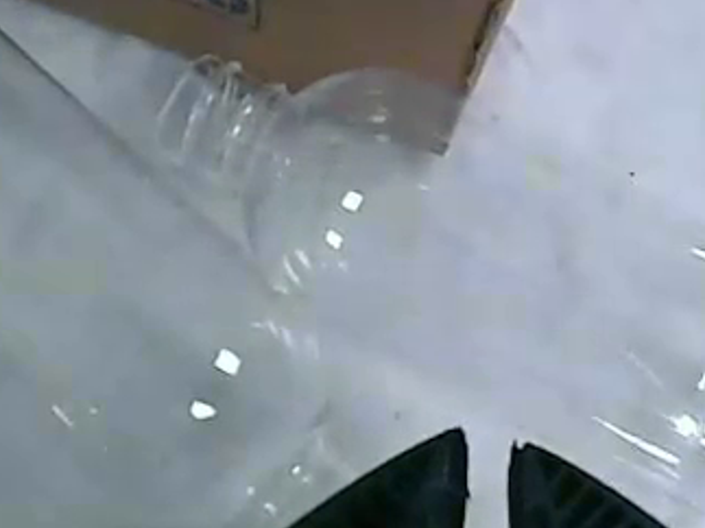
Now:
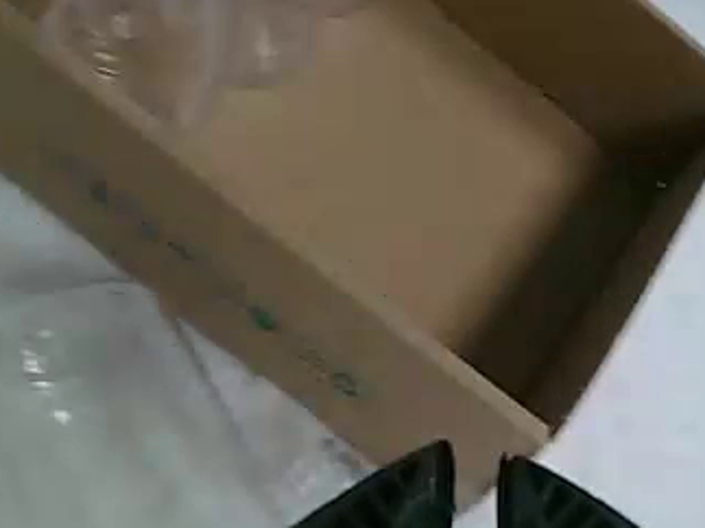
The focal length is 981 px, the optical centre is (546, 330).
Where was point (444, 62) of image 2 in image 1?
out of view
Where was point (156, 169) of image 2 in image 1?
out of view
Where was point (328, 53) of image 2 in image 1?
out of view
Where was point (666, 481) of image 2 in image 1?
[689, 65]
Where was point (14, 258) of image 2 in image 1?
out of view
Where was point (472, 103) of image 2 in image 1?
out of view
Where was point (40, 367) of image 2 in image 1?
out of view
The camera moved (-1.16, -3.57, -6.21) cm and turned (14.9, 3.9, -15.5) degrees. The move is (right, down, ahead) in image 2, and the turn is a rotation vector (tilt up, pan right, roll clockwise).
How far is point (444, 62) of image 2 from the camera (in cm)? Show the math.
Match in image 1: out of view, so can't triangulate
Depth ≈ 30.8 cm
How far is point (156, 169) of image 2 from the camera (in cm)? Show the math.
Match in image 1: out of view, so can't triangulate
Depth ≈ 20.4 cm
